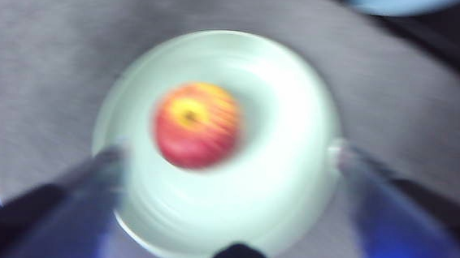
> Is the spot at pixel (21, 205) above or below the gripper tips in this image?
In the image, the spot at pixel (21, 205) is below the gripper tips.
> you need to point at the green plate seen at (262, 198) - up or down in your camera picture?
Down, toward the green plate.
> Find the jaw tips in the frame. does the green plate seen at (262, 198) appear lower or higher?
In the frame, the green plate seen at (262, 198) appears lower than the jaw tips.
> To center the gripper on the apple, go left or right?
Pretty sure it's left.
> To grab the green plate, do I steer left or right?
Right!
